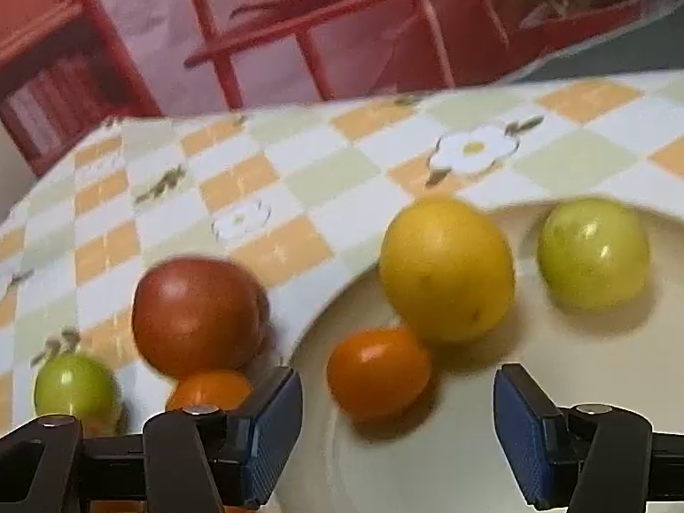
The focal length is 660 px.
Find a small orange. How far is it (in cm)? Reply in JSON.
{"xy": [379, 371], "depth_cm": 24.4}
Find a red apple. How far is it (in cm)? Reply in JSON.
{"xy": [199, 318], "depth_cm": 28.0}
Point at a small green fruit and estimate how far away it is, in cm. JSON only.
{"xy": [78, 387], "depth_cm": 28.3}
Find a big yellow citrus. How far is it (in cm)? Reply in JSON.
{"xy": [447, 269], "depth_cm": 25.0}
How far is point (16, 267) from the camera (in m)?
0.486
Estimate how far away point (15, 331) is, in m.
0.408
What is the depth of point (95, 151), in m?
0.629
